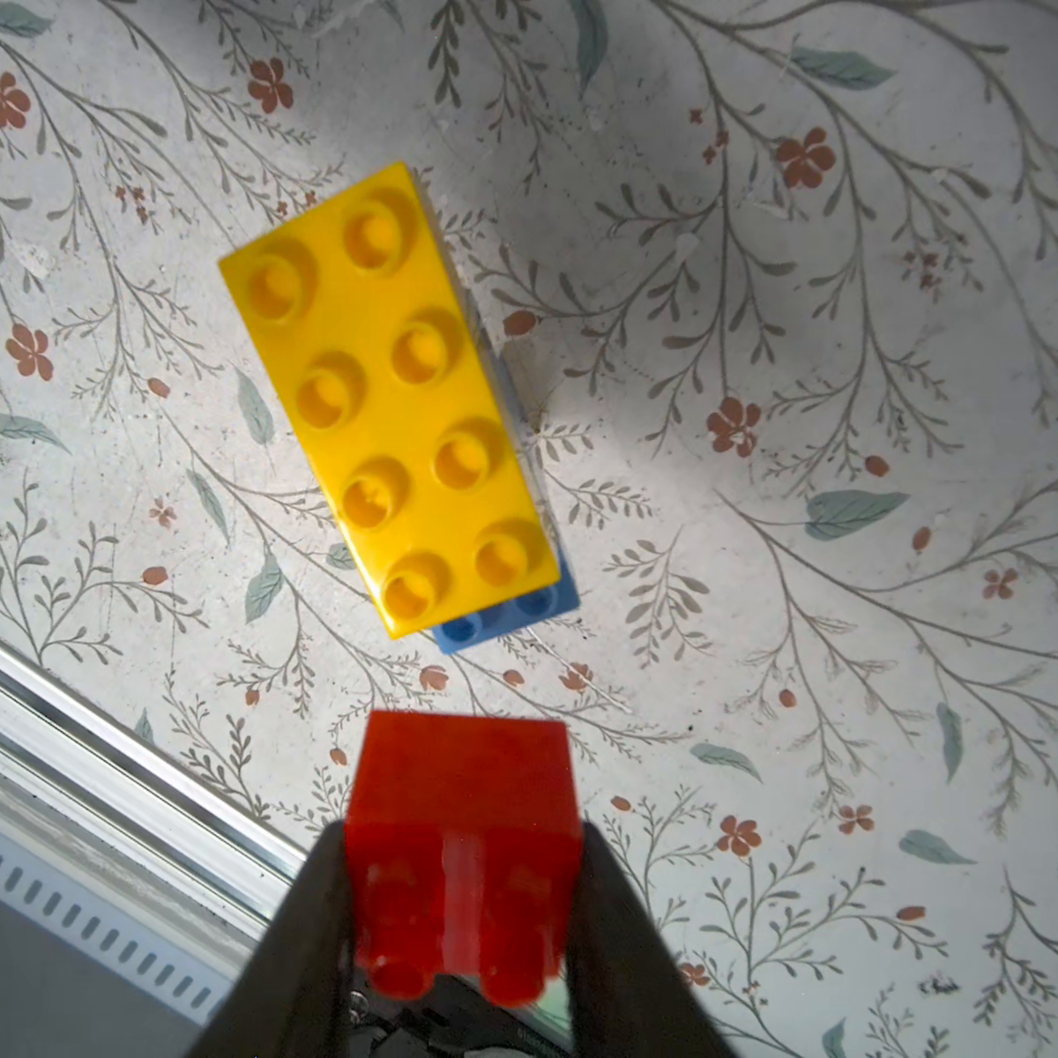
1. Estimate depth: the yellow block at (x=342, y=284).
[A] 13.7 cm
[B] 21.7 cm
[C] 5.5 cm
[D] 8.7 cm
[D]
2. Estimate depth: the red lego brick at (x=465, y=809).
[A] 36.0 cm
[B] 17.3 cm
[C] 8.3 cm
[C]
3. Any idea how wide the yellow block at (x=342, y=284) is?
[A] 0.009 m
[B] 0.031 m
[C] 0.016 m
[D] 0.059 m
[B]
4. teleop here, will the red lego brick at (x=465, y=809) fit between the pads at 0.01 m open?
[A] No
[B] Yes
[A]
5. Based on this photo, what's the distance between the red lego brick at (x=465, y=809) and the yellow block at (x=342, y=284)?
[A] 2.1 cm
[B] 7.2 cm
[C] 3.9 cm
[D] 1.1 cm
[B]
